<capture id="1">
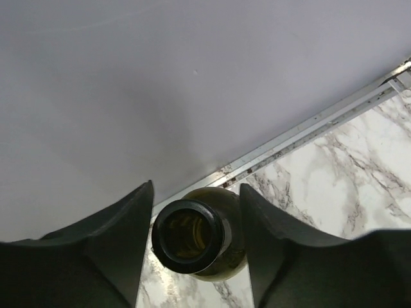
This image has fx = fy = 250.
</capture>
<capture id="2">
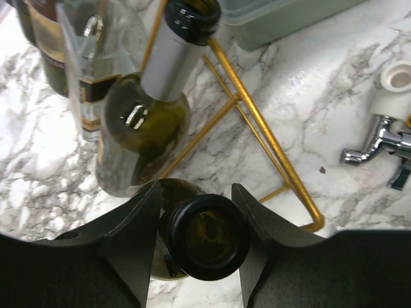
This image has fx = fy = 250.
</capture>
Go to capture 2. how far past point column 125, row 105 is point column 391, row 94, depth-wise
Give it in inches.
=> 3.4
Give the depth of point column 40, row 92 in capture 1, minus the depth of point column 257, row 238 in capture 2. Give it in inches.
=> 2.1
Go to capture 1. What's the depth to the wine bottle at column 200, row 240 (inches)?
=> 4.3
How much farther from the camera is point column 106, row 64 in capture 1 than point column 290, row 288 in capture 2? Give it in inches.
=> 3.1
